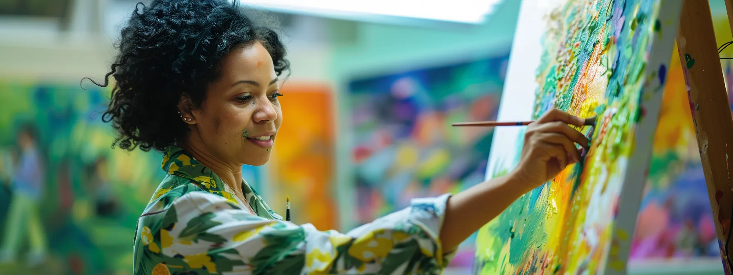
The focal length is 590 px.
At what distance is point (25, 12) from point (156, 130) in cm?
385

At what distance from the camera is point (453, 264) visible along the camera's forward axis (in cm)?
487

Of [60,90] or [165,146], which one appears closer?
[165,146]

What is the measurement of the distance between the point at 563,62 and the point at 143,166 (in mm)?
4060

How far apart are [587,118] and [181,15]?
89 centimetres

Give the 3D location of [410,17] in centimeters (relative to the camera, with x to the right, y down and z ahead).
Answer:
(22, -59, 293)

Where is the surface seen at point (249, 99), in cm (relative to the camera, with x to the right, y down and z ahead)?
(-25, -8, 127)

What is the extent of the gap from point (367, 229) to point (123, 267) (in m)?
4.32

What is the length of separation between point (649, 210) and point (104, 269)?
406cm

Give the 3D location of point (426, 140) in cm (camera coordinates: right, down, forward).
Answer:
(50, 3, 492)

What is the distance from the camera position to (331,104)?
5.41 metres

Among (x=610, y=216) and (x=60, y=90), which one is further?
(x=60, y=90)

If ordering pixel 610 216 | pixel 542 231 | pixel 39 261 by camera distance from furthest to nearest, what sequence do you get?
pixel 39 261 → pixel 542 231 → pixel 610 216

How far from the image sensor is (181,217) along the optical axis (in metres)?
1.04

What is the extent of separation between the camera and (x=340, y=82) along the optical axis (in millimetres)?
5391

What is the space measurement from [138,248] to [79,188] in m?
3.93

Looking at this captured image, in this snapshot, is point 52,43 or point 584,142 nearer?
point 584,142

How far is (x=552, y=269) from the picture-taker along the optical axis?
1054 mm

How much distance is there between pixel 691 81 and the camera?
1157 mm

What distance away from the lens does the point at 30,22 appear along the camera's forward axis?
4.53 meters

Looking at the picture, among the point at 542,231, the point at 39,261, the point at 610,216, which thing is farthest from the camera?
the point at 39,261

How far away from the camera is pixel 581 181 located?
3.39 feet

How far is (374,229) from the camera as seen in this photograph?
95cm
